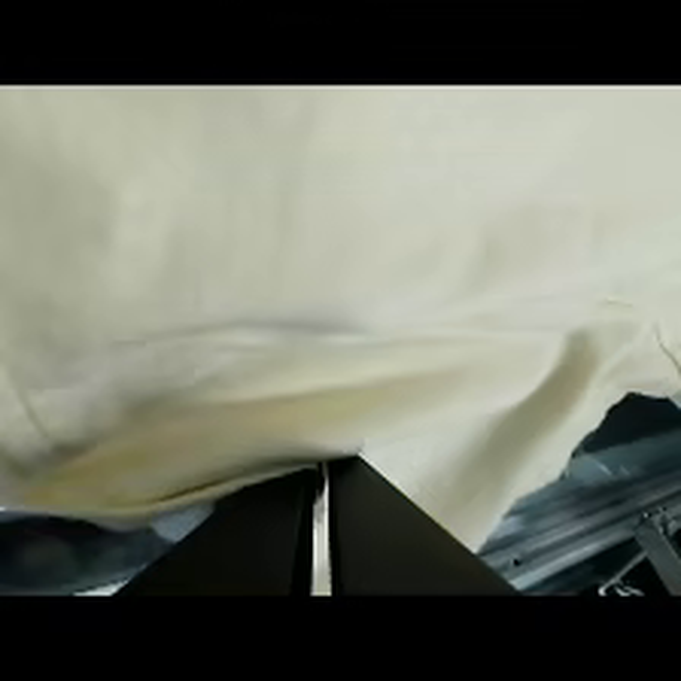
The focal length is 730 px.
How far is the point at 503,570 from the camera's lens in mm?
411

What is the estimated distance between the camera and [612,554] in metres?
0.595

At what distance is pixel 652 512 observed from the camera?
1.654 feet

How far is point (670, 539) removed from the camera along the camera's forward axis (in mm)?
484

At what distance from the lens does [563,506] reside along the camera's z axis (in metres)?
0.429

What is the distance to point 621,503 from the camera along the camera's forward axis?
0.490 metres
